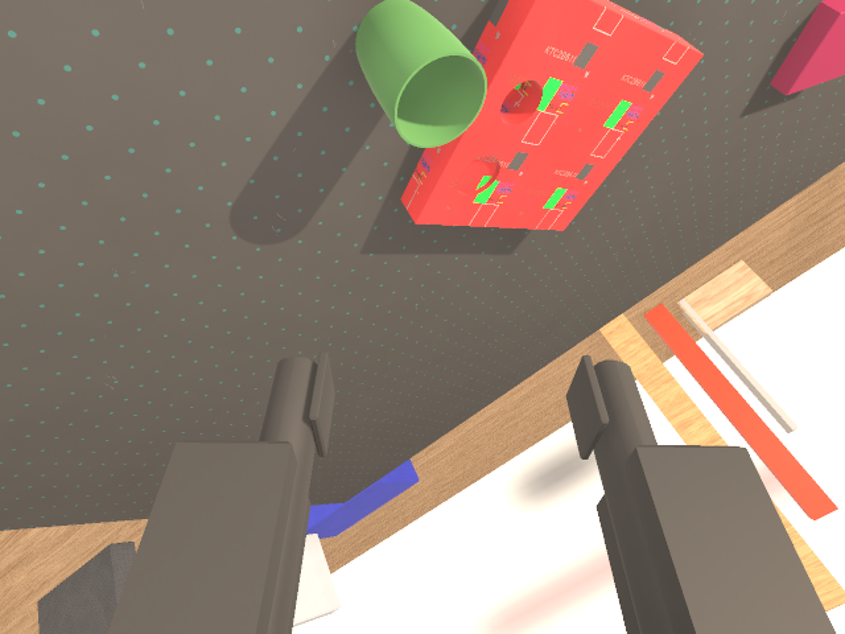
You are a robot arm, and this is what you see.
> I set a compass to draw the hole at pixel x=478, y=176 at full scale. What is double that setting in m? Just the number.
0.030
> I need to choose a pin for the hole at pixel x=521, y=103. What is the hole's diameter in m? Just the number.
0.026
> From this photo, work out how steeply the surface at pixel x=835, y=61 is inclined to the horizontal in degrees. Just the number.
0
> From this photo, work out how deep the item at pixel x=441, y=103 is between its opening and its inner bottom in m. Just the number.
0.048
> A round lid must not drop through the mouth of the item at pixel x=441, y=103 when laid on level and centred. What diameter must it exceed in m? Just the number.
0.041
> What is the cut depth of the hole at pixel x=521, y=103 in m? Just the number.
0.020
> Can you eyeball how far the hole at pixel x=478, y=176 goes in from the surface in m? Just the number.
0.004
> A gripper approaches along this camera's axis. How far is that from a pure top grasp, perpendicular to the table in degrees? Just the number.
61
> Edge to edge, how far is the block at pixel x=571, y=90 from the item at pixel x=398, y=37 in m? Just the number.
0.027
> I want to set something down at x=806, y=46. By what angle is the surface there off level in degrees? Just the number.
90
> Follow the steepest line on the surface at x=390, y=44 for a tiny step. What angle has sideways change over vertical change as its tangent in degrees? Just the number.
2
